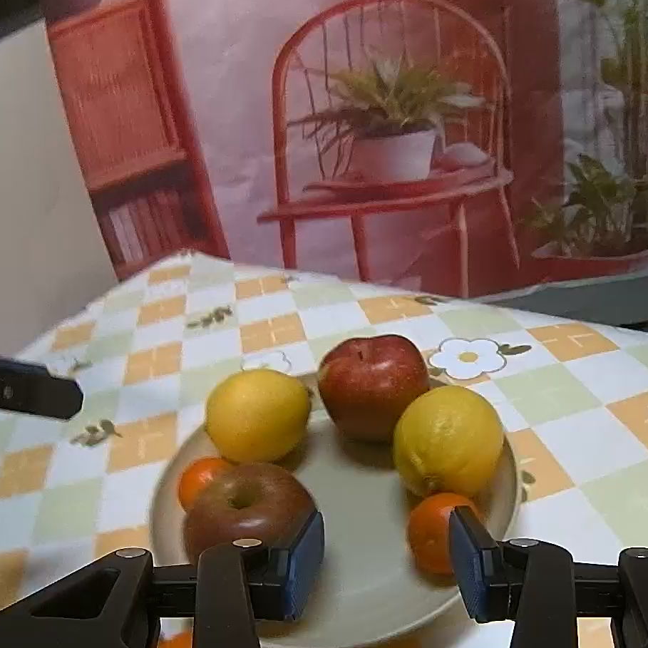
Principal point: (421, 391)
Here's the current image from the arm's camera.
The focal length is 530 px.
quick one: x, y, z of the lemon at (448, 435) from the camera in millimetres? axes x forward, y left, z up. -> (243, -28, -18)
